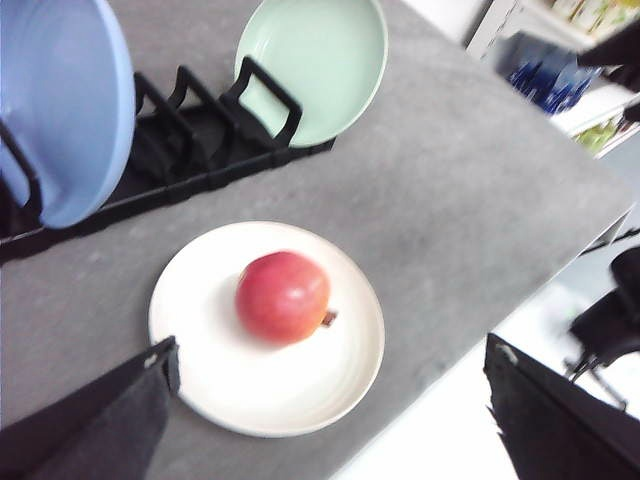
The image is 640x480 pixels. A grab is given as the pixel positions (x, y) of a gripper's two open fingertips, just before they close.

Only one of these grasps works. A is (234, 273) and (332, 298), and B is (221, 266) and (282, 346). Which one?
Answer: A

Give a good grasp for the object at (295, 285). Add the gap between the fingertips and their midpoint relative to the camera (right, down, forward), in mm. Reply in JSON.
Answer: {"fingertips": [[234, 277], [328, 319]], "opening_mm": 90, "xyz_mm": [-45, 52, 396]}

